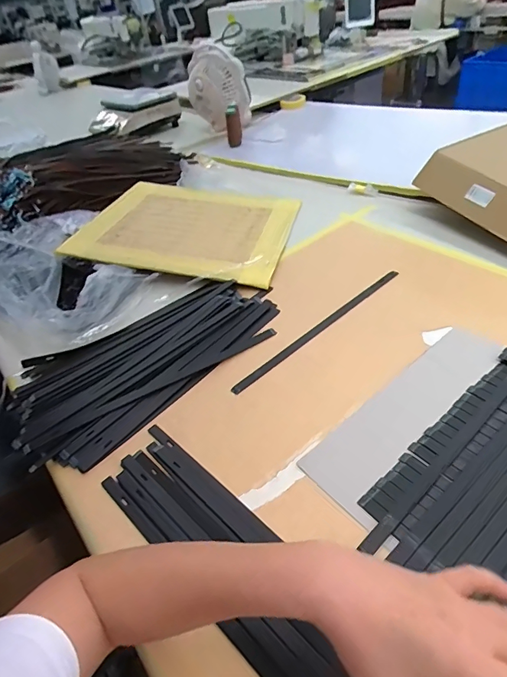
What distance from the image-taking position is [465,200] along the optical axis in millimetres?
866

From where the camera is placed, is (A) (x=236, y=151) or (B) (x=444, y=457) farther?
(A) (x=236, y=151)

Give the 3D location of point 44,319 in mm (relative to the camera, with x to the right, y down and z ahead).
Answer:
(-356, -33, 695)

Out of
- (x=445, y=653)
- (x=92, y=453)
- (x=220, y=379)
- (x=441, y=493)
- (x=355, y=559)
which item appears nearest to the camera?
(x=445, y=653)

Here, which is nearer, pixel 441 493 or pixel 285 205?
pixel 441 493

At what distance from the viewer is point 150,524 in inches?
18.16

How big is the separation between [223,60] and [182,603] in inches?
82.46

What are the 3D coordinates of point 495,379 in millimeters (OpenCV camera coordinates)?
(336, 57, 569)

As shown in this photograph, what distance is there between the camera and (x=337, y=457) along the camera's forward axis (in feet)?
1.659

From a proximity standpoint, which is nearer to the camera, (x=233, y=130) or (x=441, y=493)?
(x=441, y=493)

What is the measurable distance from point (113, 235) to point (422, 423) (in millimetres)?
776

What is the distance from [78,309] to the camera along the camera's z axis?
717 millimetres

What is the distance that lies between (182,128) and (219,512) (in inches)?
92.16

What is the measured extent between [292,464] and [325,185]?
3.162 ft

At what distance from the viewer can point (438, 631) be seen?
23.6 centimetres

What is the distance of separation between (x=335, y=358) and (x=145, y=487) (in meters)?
0.335

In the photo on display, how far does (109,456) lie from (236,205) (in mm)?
735

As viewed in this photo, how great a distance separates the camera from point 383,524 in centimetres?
43.9

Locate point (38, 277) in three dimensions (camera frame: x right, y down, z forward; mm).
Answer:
(-453, -129, 864)

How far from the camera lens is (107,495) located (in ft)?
1.665

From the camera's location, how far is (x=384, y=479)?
0.479 m

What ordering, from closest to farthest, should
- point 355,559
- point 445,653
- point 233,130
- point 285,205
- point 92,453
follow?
point 445,653 → point 355,559 → point 92,453 → point 285,205 → point 233,130

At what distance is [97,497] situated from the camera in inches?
19.81
